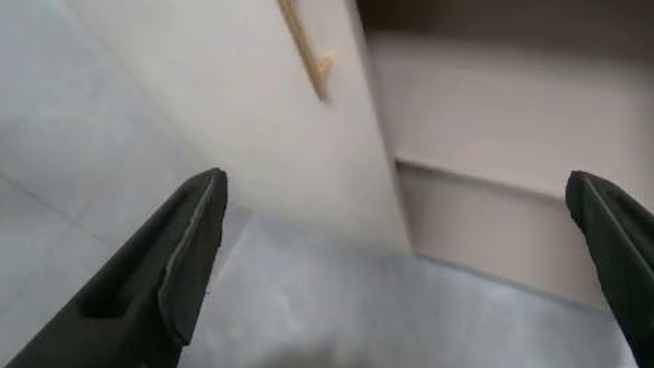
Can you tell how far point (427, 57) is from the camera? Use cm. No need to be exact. 67 cm
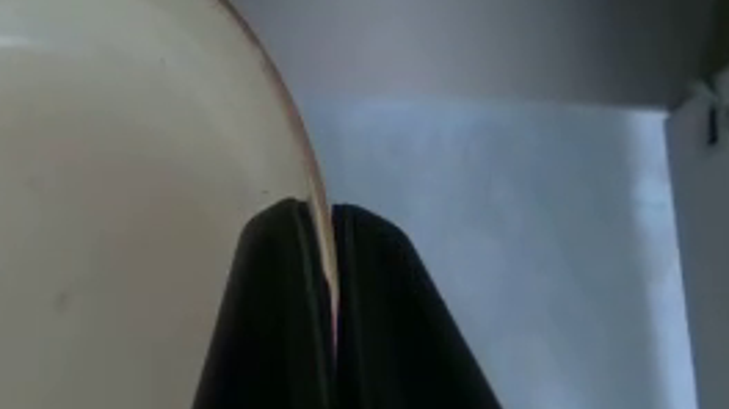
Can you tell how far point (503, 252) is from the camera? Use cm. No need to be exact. 78 cm
